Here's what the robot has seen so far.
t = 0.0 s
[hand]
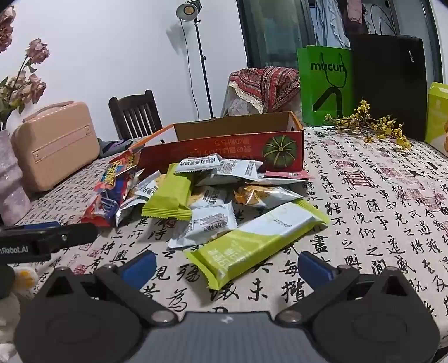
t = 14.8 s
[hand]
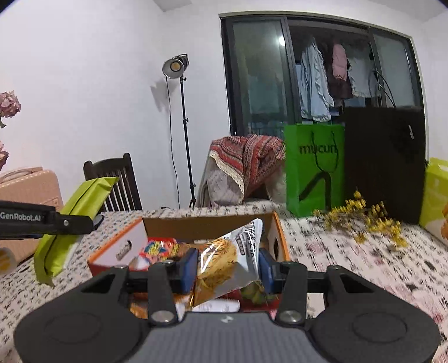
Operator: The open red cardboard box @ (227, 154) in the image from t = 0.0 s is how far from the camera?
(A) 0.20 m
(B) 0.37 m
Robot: (B)
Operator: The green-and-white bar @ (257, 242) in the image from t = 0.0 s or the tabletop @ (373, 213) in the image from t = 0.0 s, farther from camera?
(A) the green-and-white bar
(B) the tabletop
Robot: (B)
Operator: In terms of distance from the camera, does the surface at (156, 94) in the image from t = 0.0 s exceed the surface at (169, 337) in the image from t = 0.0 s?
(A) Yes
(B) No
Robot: (A)
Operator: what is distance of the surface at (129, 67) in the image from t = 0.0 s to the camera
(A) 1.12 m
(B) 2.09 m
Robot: (A)
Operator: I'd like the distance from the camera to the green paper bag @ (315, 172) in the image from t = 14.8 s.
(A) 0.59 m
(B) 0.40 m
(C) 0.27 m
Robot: (A)
